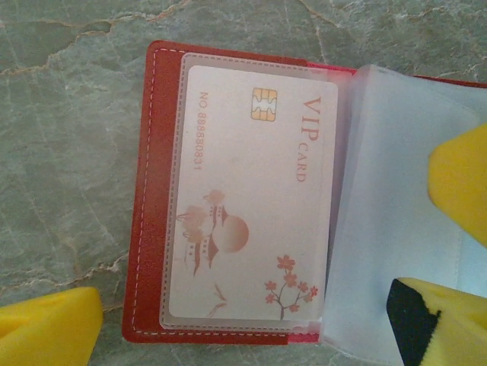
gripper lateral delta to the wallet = Right by 0.5 inches
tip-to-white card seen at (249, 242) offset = Right by 0.1 inches, up by 0.4 inches and forward by 0.6 inches
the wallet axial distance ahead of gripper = 0.8 inches
